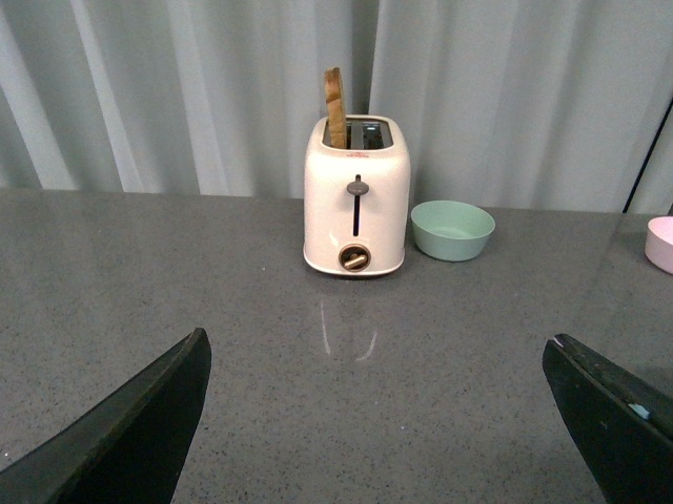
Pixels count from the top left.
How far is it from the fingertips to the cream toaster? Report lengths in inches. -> 14.4in
